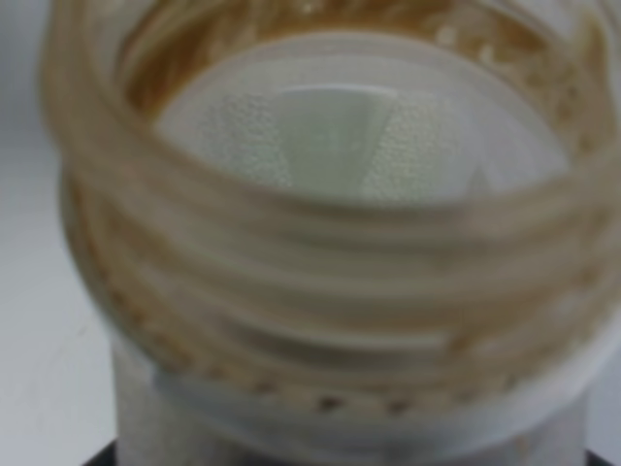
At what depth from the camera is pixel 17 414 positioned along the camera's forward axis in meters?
0.18

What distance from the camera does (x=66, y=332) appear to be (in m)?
0.19

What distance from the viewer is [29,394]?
0.18 metres

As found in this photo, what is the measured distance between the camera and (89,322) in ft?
0.65

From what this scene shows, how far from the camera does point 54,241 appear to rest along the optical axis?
0.20m
